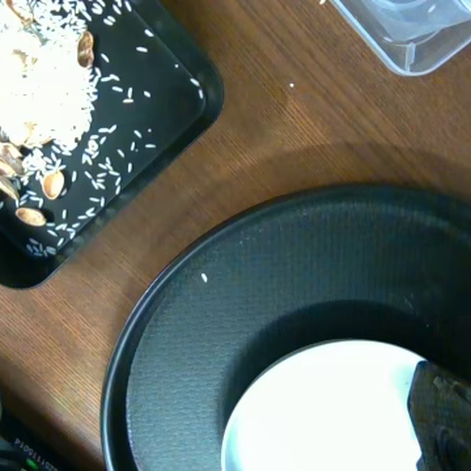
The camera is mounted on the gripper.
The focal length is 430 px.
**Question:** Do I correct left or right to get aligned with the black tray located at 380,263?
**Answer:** Pretty sure it's right.

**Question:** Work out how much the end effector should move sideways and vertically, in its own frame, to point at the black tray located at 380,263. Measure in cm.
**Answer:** Shift 12.6 cm to the right and 8.2 cm down.

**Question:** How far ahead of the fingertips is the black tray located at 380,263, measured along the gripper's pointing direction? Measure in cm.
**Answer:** Estimated 19.9 cm.

